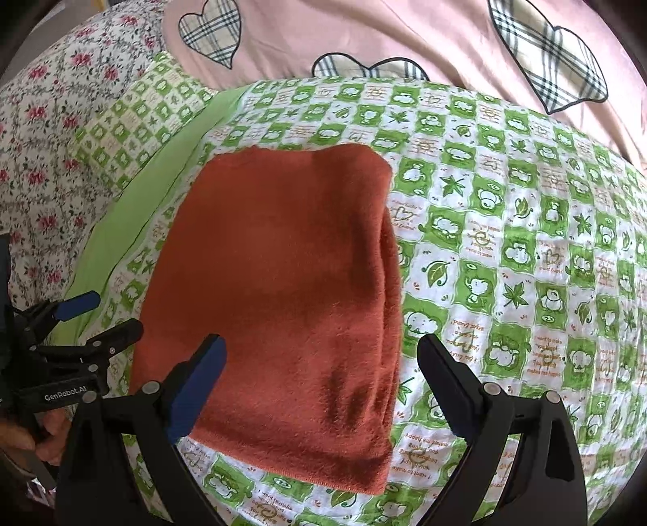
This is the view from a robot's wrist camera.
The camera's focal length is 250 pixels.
closest between the spot at pixel [442, 464] and the spot at pixel [365, 83]:
the spot at pixel [442, 464]
the spot at pixel [441, 211] camera distance:
20.7 cm
depth to the spot at pixel [506, 319]:
15.8 cm
d(the spot at pixel [140, 358], the spot at pixel [365, 83]):
43.1 cm
the spot at pixel [140, 358] z-depth:
16.2 cm
the spot at pixel [173, 343] camera distance:
16.7 cm
the spot at pixel [237, 372] z distance from camera:
15.4 cm
